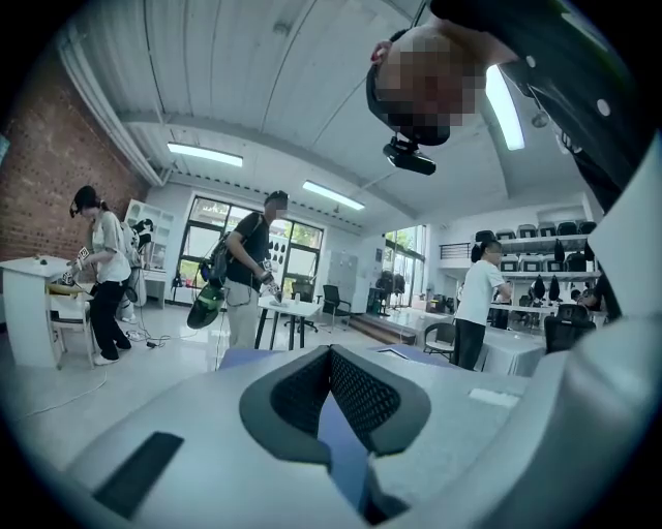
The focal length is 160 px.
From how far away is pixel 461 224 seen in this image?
579.7 centimetres

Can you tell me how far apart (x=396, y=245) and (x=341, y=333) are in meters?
4.18

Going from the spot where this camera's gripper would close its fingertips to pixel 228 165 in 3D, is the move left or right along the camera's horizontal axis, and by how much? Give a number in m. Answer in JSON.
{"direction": "left", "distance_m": 2.058}

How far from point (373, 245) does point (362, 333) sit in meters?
3.23

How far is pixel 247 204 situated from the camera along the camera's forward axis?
3571mm

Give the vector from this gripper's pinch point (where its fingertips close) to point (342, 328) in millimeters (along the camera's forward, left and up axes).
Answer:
(3546, -268, -1482)

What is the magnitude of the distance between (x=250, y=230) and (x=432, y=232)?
25.632 ft

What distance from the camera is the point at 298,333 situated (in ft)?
9.28

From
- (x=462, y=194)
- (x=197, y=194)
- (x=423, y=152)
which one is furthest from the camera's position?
(x=197, y=194)

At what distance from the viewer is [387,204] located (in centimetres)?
286.5

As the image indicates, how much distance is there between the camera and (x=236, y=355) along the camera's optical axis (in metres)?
0.40

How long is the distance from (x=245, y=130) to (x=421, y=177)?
2.76 meters

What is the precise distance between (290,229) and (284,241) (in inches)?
14.40

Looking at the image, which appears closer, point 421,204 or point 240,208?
point 421,204

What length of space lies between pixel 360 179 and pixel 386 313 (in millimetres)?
4154

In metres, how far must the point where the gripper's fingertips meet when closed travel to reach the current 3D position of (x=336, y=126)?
2.31

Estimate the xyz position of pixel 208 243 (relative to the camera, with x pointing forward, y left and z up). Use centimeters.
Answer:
(321.1, 300.8, 54.7)

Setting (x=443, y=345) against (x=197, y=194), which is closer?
(x=443, y=345)

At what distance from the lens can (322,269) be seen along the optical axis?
4.34m

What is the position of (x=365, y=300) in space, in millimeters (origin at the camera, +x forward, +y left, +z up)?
(4646, -1042, -1062)

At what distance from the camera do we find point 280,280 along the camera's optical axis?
413.2 cm

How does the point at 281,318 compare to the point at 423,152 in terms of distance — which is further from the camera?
the point at 281,318

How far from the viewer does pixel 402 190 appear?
2.65m

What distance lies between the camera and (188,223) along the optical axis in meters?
2.94

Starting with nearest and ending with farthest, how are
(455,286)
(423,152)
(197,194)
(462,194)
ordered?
(423,152)
(462,194)
(197,194)
(455,286)

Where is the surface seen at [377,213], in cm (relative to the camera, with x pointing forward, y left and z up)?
(384.6, -117.9, 136.3)

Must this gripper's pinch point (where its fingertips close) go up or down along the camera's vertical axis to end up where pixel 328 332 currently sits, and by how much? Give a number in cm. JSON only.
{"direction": "down", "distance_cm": 139.0}
